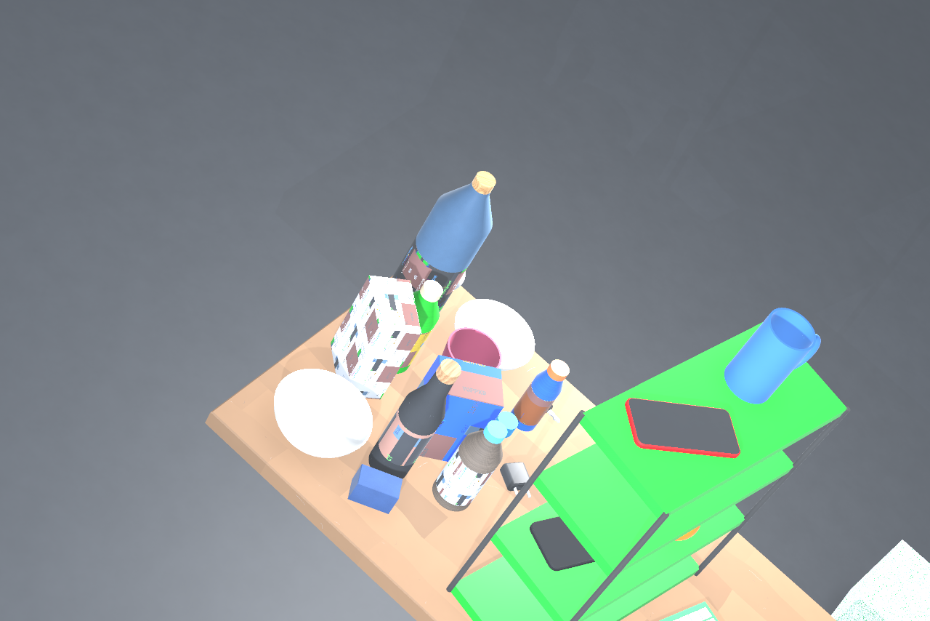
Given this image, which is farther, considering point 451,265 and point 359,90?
point 359,90

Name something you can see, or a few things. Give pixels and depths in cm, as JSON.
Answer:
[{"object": "bowl", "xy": [499, 329], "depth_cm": 295.7}]

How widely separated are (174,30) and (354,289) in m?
0.761

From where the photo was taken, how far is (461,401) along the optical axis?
2654 millimetres

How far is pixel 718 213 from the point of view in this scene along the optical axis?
4.632 m

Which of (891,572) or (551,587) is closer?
(551,587)

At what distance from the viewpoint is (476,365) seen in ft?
8.847

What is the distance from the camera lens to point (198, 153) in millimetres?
4059

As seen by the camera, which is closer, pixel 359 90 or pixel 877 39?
pixel 359 90

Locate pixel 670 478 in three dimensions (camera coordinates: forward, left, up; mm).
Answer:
(2319, -248, -202)

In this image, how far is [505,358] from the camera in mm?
2931

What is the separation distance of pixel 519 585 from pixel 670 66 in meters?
2.526

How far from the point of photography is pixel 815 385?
8.296 feet

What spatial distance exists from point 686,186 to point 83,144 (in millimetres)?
1497

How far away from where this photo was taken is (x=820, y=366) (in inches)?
174.51

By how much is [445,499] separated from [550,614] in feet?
0.929

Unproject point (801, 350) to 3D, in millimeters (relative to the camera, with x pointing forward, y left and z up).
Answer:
(2383, -418, -49)

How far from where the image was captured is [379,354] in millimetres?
2695
